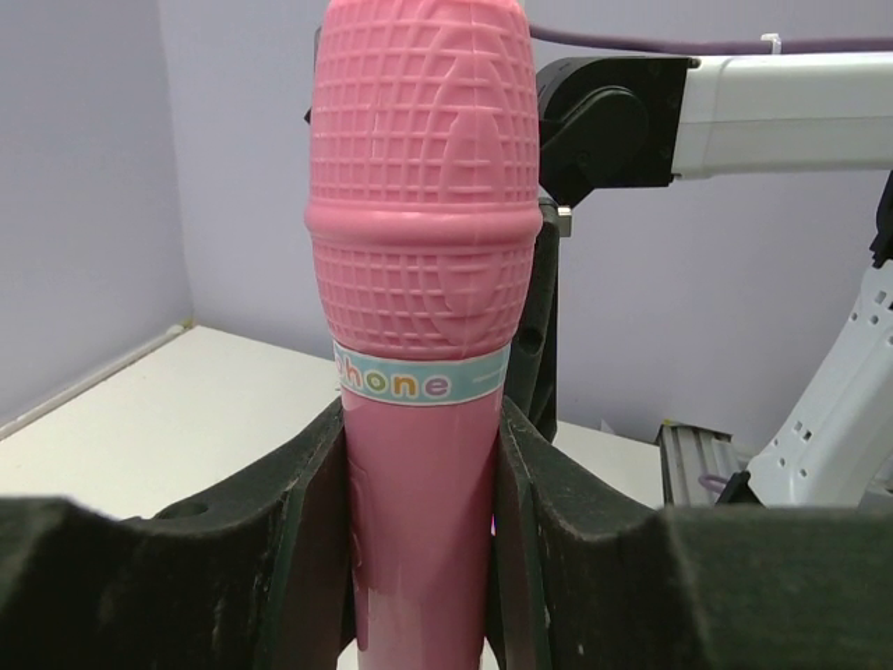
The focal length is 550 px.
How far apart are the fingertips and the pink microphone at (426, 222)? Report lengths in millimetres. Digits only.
73

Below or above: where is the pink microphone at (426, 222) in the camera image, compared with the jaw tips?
above

